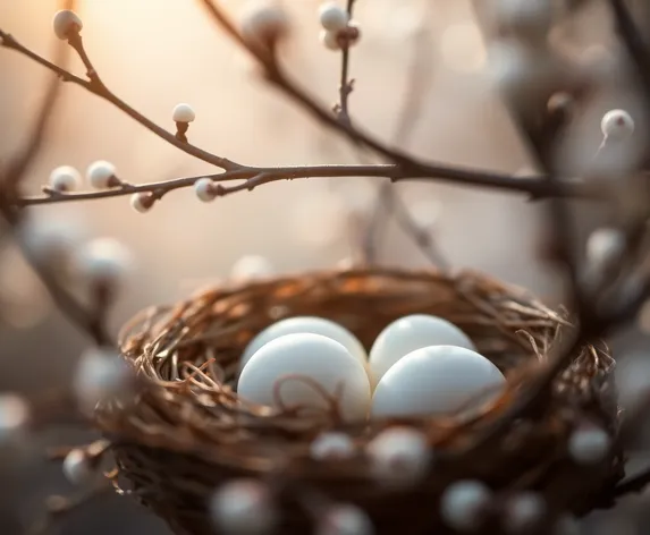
What's the actual width across the white bud at column 399, row 455?
1.1 centimetres
Let me know the depth of the egg shell at column 311, row 367.
25.4 centimetres
